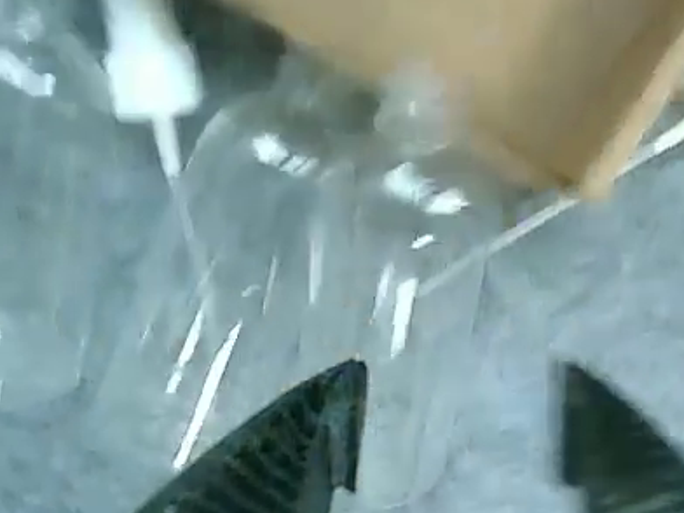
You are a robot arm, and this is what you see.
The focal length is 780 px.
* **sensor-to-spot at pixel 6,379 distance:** 24 centimetres
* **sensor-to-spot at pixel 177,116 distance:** 23 centimetres
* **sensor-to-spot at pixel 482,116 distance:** 22 centimetres
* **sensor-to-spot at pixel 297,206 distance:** 23 centimetres
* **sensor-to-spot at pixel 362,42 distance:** 22 centimetres
